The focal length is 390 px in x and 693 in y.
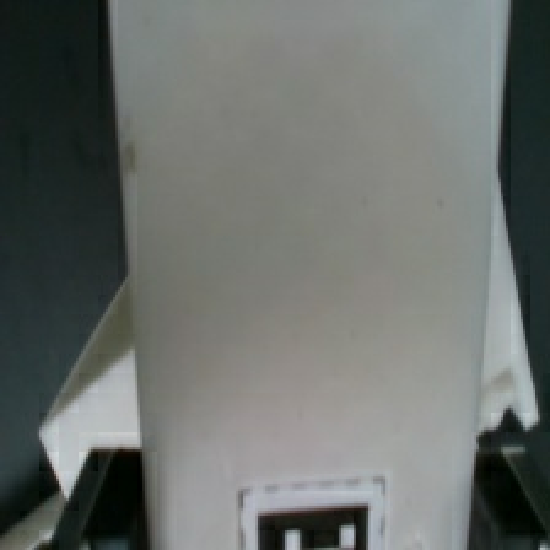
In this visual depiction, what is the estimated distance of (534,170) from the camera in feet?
0.76

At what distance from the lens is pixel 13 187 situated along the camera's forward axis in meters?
0.22

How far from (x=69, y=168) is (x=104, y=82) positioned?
0.04m

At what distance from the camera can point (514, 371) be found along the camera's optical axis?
0.25m

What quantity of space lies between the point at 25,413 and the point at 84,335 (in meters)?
0.05

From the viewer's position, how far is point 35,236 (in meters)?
0.23

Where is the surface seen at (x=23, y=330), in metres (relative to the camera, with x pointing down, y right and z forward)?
(0.020, -0.154, 0.235)

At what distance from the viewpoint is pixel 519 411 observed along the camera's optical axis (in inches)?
9.97

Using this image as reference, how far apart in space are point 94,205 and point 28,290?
5.2cm

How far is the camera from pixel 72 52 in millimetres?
211

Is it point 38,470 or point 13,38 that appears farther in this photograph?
point 38,470

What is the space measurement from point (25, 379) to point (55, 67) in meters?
0.11

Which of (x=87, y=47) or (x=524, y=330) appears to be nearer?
(x=87, y=47)

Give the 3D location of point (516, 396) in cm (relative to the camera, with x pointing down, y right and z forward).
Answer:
(4.6, 15.4, 25.1)

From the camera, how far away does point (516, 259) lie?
238 mm

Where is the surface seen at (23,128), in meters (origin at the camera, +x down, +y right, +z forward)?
(-0.045, -0.143, 0.217)

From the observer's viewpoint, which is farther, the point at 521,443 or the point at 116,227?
the point at 521,443

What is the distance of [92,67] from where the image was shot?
0.21 m

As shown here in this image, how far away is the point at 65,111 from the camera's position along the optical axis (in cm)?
21.6

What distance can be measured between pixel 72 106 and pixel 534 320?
0.28 metres

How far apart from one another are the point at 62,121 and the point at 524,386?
29.4 cm
